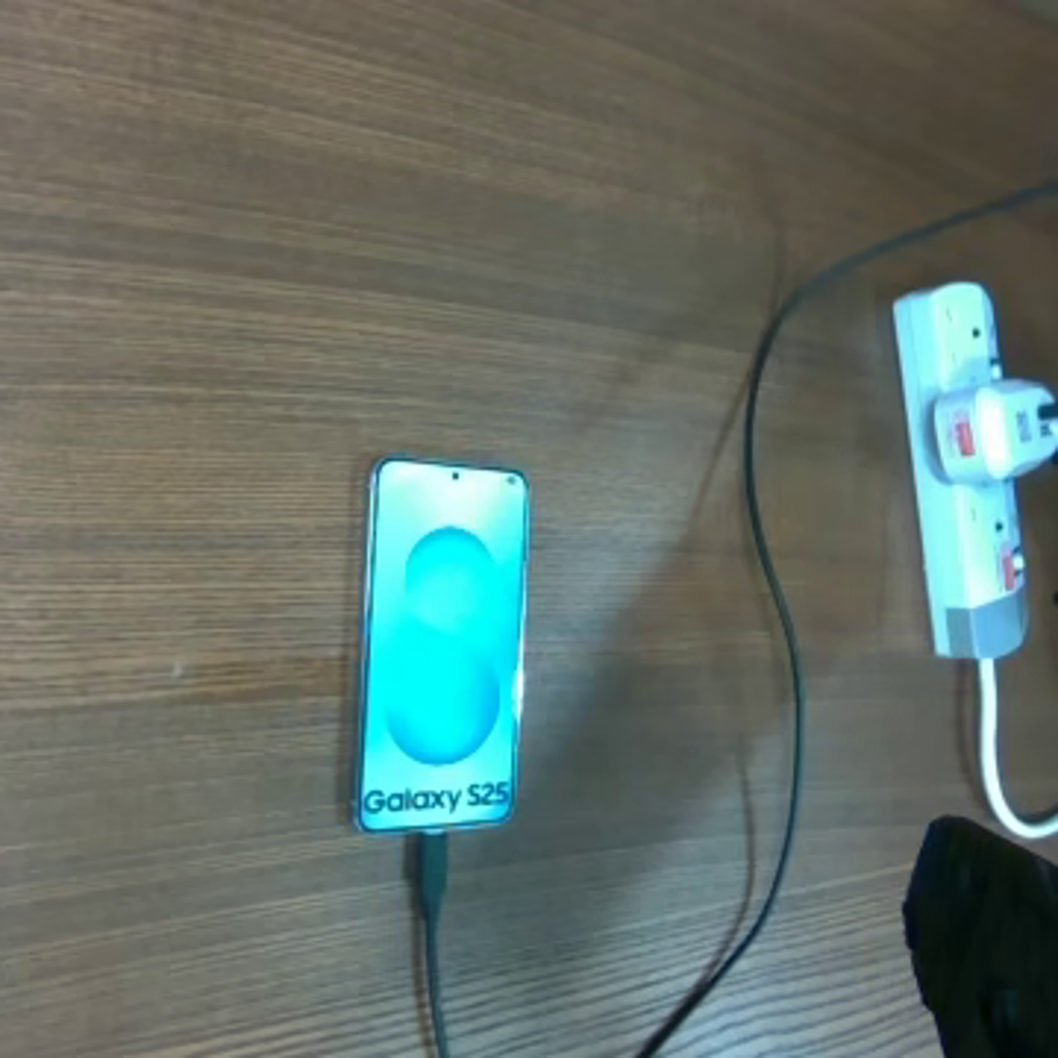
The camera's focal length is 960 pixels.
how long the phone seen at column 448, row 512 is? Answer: Approx. 14.4 cm
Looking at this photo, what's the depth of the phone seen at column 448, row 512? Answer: Approx. 38.3 cm
